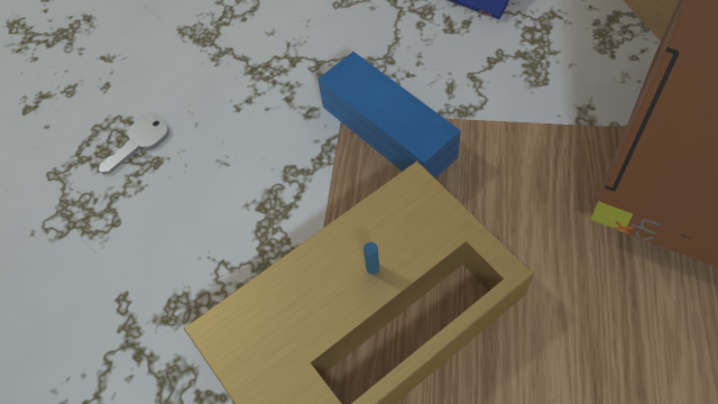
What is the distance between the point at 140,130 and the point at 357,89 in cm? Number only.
12.3
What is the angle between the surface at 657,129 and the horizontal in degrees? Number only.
70
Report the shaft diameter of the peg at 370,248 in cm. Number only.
0.6
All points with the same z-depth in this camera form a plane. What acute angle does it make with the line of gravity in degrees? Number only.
60
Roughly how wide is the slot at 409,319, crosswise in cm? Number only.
2.4
